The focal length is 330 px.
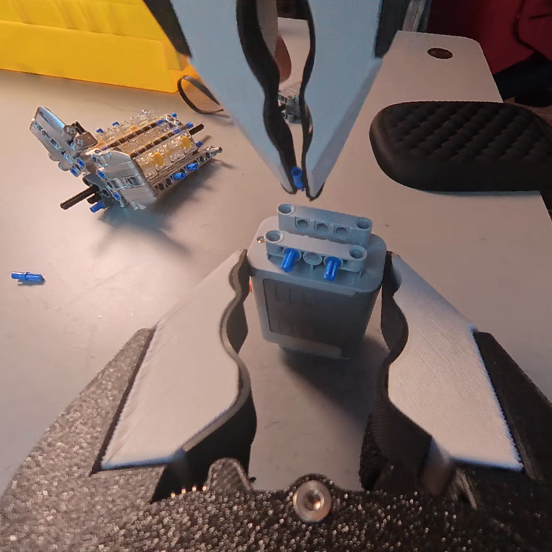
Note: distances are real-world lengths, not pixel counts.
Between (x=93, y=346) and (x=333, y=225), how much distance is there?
15.7cm

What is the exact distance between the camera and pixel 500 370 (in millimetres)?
73

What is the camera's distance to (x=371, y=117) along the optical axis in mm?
351

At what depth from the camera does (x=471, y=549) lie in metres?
0.042

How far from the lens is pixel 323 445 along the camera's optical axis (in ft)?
0.523

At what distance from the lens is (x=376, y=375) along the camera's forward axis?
179 mm

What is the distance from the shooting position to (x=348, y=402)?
17.1 cm

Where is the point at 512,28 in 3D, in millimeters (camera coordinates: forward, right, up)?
(739, 562, 581)

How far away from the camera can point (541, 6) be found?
0.709 meters

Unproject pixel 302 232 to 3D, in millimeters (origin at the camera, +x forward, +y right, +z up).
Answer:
(137, 12, 18)

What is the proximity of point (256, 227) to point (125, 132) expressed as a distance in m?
0.124

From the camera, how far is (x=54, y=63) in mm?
398

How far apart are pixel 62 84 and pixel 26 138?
0.347ft

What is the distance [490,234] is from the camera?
0.240 m

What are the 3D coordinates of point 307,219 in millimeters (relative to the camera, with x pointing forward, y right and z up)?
(133, 14, 22)

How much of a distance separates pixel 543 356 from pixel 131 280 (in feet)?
0.864
